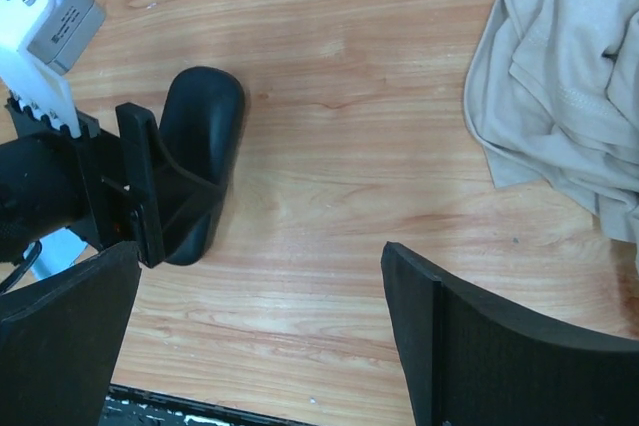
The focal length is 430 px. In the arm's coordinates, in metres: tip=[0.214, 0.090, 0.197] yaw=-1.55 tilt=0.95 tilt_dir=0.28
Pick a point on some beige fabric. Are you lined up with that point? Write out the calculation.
Beige fabric: pixel (596, 89)
Going straight down, the gripper lands at: (354, 231)
Gap right in the image ≈ 0.145 m
Gap up in the image ≈ 0.084 m
Image right, in the arm's axes = (cos(yaw), sin(yaw)) = (cos(-1.55), sin(-1.55)) = (0.021, -1.000)
Image up, in the arm's axes = (-sin(yaw), cos(yaw)) = (1.000, 0.021)
Move = gap right × image right + gap up × image up = 0.145 × (0.021, -1.000) + 0.084 × (1.000, 0.021) = (0.087, -0.143) m
New position = tip + move = (0.214, 0.090) + (0.087, -0.143) = (0.301, -0.053) m
Distance to move = √(0.087² + (-0.143)²) = 0.167 m
Lined up (within 0.02 m)? 0.167 ≥ 0.02, so no
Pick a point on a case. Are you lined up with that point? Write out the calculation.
Case: pixel (201, 139)
Going straight down, the gripper lands at: (354, 231)
Gap right in the image ≈ -0.116 m
Gap up in the image ≈ 0.072 m
Image right, in the arm's axes = (cos(yaw), sin(yaw)) = (cos(-1.55), sin(-1.55)) = (0.021, -1.000)
Image up, in the arm's axes = (-sin(yaw), cos(yaw)) = (1.000, 0.021)
Move = gap right × image right + gap up × image up = -0.116 × (0.021, -1.000) + 0.072 × (1.000, 0.021) = (0.070, 0.118) m
New position = tip + move = (0.214, 0.090) + (0.070, 0.118) = (0.284, 0.208) m
Distance to move = √(0.070² + 0.118²) = 0.137 m
Lined up (within 0.02 m)? 0.137 ≥ 0.02, so no
